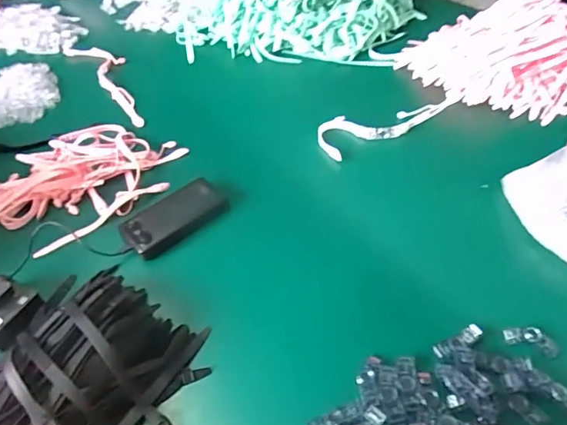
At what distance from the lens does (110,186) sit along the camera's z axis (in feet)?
2.497

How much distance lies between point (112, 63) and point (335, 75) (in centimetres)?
51.1

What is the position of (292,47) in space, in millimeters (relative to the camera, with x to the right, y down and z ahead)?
(20, -370, 1054)

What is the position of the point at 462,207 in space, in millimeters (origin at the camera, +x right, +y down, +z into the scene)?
(280, -7, 745)

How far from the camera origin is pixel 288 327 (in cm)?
77.4

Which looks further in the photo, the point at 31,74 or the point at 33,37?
the point at 33,37

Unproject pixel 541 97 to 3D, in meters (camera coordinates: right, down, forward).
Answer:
(0.476, -0.211, 0.881)

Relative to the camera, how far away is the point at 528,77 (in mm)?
874

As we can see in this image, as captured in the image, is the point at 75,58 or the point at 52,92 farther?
the point at 75,58

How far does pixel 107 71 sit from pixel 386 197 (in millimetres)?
696

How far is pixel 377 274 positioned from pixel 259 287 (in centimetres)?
19.1

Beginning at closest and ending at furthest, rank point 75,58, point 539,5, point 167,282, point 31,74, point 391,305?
point 167,282 → point 391,305 → point 539,5 → point 31,74 → point 75,58

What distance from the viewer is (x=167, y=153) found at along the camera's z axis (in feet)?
2.683

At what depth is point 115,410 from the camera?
484 mm

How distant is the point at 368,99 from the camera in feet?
3.254

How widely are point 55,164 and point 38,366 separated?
0.406 m

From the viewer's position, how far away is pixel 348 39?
1.052m

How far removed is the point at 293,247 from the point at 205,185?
0.172 meters

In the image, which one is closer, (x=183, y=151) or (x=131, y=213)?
(x=131, y=213)

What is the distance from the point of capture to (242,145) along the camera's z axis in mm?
991

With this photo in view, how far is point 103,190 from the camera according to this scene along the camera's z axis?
0.751 m

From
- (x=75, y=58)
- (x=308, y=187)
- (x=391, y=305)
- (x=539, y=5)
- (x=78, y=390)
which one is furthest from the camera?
(x=75, y=58)

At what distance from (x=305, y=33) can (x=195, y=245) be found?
0.597 meters
